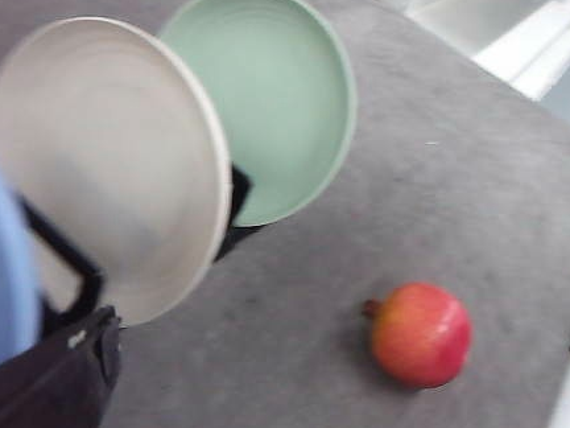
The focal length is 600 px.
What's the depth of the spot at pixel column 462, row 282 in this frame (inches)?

24 in

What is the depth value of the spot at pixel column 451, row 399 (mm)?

500 mm

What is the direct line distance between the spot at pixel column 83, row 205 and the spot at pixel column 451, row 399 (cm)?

33 cm

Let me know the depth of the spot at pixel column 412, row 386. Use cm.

50 cm

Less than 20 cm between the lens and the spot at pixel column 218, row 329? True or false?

False

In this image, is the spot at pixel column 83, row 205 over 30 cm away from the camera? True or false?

True

